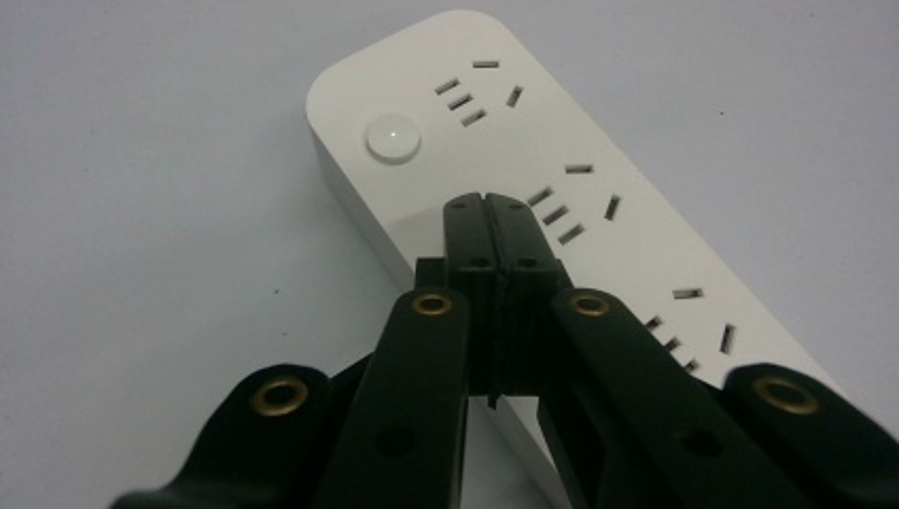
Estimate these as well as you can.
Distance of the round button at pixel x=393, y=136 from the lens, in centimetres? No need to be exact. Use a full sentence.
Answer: The range from the camera to the round button at pixel x=393, y=136 is 12 centimetres.
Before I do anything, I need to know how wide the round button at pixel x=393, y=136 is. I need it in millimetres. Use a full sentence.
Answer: A grasp on the round button at pixel x=393, y=136 requires a jaw opening of about 15 millimetres.
